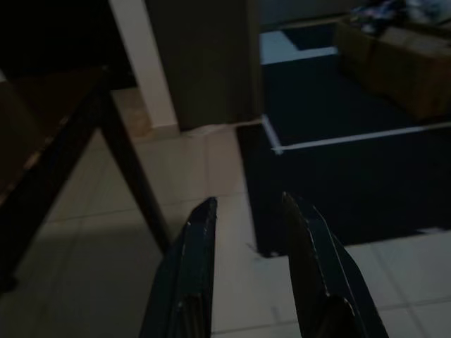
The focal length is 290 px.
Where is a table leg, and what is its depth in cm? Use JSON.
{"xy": [111, 124], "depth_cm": 63.1}
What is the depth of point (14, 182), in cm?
33.2
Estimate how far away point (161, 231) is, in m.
0.846
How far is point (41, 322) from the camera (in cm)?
89.1
